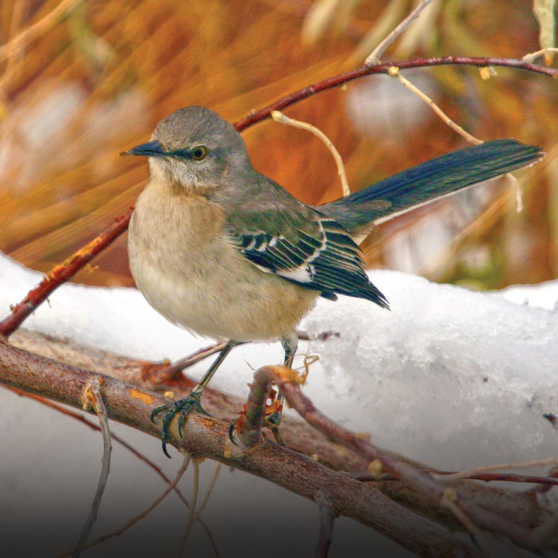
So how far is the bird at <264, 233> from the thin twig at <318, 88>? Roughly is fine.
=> 8 cm
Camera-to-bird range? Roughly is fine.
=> 55 cm
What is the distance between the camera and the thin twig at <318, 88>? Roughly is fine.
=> 51 cm
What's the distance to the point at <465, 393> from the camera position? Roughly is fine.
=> 54 cm
